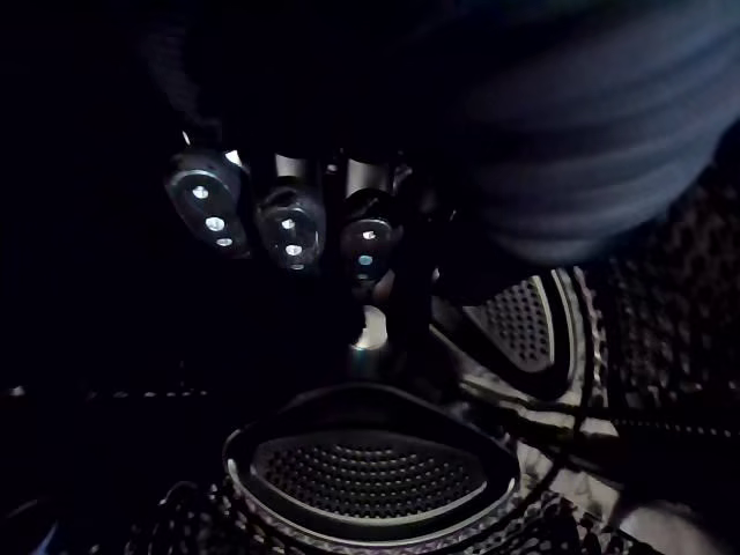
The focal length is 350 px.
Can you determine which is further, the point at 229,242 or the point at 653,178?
the point at 229,242

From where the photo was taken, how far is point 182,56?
0.239 feet

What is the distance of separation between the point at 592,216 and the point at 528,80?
0.030 meters

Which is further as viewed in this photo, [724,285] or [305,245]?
[724,285]

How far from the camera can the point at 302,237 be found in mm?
100

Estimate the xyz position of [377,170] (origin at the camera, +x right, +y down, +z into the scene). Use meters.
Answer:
(0.000, -0.032, 0.095)

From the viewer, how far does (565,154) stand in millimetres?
67

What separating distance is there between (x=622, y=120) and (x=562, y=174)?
12mm

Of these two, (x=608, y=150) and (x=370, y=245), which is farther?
(x=370, y=245)

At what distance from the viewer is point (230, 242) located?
0.108 meters

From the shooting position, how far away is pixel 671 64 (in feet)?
0.174

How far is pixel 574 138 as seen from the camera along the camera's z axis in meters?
0.065

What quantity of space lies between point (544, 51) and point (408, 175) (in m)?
0.044

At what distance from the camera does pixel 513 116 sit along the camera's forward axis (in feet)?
0.214

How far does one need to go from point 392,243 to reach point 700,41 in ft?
0.234

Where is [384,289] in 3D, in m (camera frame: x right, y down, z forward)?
(0.002, 0.000, 0.143)

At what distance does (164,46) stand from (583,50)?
0.263ft

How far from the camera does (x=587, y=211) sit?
45mm

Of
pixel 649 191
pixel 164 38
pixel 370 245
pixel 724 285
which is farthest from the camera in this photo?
pixel 724 285

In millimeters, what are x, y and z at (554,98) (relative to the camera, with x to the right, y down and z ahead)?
(30, -33, 60)

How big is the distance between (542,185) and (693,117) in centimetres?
2.6

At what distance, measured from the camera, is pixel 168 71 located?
0.252 feet

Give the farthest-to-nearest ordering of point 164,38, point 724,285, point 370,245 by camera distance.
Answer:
point 724,285 > point 370,245 > point 164,38
